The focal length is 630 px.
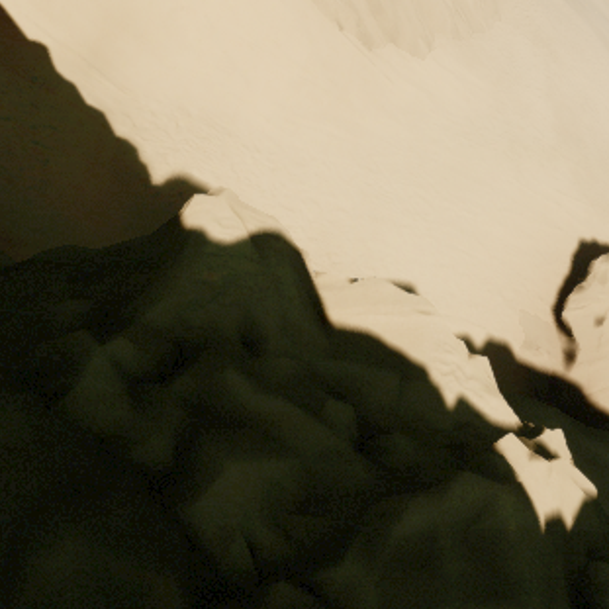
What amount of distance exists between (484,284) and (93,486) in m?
24.2

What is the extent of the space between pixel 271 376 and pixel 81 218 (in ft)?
42.2

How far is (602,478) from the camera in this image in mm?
15418

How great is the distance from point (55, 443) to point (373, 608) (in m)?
3.27

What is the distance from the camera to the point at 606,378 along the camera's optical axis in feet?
89.0

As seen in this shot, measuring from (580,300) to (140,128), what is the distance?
68.9ft

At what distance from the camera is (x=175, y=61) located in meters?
22.9

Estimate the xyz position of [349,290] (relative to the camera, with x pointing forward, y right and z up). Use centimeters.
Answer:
(1050, 79, 28)

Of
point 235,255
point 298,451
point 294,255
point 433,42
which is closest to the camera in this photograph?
point 298,451

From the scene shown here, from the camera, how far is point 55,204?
1896 cm

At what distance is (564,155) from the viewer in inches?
1328

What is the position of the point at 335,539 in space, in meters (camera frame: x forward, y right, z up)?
(6.97, 0.39, -2.31)

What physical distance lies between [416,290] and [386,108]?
337 inches

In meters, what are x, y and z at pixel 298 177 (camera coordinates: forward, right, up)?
(24.93, -0.17, 5.15)

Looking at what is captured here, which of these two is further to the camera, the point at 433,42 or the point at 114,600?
the point at 433,42

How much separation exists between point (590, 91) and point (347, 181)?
2315cm

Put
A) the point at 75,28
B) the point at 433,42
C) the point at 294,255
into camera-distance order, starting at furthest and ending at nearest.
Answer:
the point at 433,42
the point at 75,28
the point at 294,255

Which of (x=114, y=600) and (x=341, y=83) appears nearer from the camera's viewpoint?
(x=114, y=600)

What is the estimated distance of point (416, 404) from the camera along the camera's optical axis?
9314mm

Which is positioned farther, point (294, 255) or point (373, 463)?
point (294, 255)

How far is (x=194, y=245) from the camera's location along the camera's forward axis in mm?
9332

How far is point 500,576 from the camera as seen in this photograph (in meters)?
7.06

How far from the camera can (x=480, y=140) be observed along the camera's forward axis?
30.1 meters
